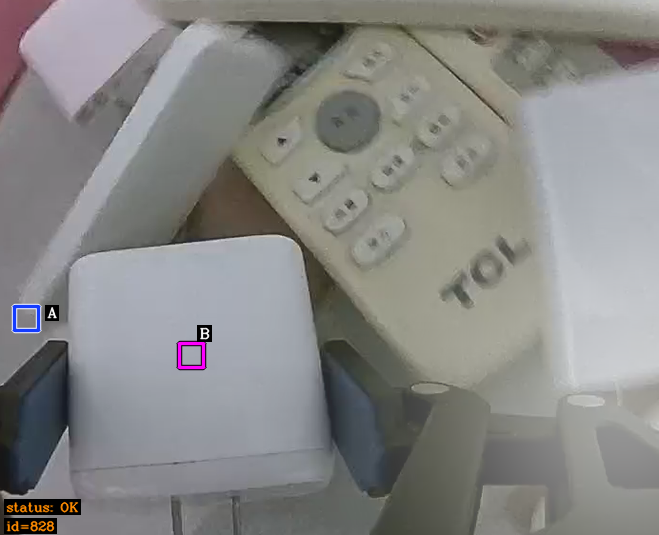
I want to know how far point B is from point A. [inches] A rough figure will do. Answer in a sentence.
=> I'd say 4 inches.
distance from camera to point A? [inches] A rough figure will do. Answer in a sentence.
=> It's roughly 8 inches from the lens.
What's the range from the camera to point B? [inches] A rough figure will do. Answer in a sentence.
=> Its depth is about 5 inches.
